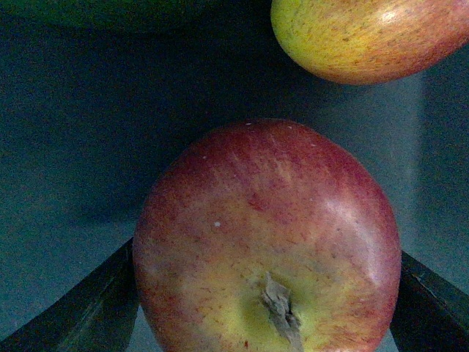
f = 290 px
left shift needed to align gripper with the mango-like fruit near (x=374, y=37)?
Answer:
Nope
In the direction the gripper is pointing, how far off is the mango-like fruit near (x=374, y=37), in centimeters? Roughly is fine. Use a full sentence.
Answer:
Along the tool axis, the mango-like fruit near (x=374, y=37) sits beyond the tool tip by 1cm.
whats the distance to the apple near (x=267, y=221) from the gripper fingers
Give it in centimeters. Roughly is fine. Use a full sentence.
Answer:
The distance from the fingertips to the apple near (x=267, y=221) is 4cm.
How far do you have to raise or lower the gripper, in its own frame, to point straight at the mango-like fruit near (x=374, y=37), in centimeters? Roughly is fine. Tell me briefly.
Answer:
Shift 6cm up.
